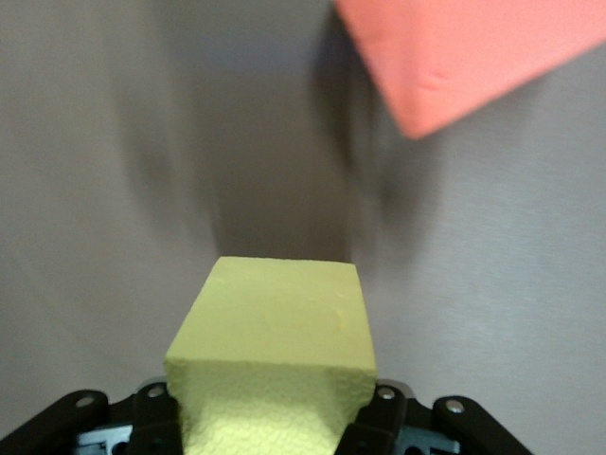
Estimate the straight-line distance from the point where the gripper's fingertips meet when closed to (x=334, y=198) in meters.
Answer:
0.081

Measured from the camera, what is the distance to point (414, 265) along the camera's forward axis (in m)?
0.168

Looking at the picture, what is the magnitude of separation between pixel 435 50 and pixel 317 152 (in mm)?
79

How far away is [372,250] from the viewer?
0.171 meters

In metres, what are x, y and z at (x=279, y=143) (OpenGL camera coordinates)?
(-0.012, 0.039, -0.164)

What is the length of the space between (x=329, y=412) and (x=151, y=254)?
14.2 centimetres

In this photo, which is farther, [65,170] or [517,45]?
[65,170]

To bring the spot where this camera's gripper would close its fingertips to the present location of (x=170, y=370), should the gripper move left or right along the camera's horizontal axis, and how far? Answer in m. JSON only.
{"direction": "left", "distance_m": 0.028}

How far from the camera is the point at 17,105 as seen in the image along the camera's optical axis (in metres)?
0.193

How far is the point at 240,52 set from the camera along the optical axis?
0.155 metres

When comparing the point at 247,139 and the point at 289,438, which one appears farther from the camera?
the point at 247,139

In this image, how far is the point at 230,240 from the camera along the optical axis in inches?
7.38

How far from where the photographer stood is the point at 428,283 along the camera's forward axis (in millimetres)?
169

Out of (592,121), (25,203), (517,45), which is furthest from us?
(25,203)

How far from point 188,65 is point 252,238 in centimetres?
8.4

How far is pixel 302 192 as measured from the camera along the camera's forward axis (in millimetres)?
170

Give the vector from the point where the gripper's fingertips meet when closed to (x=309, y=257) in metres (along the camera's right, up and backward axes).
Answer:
(0.012, 0.050, -0.016)

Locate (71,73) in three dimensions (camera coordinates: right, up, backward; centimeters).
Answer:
(-11.5, 7.8, -17.9)

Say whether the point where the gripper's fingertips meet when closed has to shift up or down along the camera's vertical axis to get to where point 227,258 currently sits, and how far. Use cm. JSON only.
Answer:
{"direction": "up", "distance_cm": 5.1}

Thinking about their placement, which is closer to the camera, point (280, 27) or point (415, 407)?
point (415, 407)

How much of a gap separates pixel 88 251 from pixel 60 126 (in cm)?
7.1

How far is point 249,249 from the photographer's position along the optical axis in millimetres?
187

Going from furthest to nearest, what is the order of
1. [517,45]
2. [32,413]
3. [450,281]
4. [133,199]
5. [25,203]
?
[32,413] → [25,203] → [133,199] → [450,281] → [517,45]

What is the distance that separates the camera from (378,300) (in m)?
0.179

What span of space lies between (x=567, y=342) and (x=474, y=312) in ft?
0.135

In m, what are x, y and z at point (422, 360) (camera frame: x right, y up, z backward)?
(0.059, -0.065, -0.184)

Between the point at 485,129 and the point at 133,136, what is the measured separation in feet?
0.528
